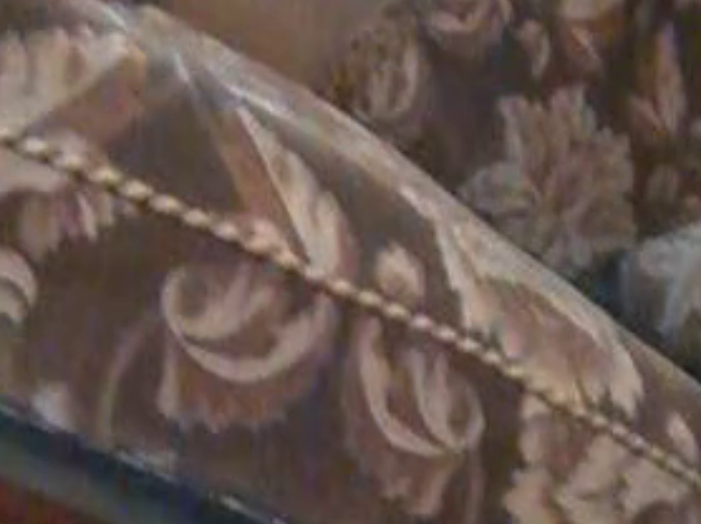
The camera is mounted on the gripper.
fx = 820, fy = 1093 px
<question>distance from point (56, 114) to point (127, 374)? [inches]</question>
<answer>5.9</answer>
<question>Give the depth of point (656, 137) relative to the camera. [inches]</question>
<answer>56.1</answer>
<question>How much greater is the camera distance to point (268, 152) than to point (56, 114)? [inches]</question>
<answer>3.6</answer>
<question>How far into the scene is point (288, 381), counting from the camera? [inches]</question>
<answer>25.4</answer>
